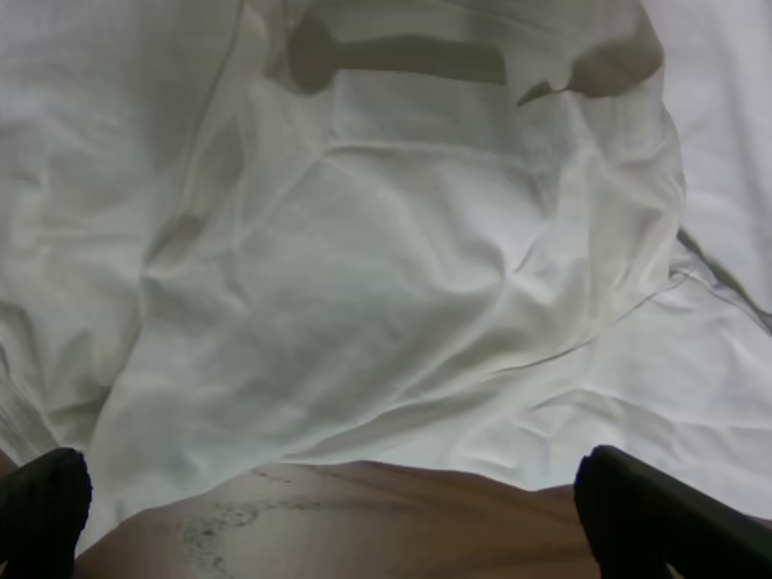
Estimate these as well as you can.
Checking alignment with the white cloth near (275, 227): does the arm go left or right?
left

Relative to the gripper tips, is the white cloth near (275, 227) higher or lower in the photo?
higher

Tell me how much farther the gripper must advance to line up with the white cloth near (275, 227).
3.6 in

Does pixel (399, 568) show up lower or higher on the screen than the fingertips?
lower

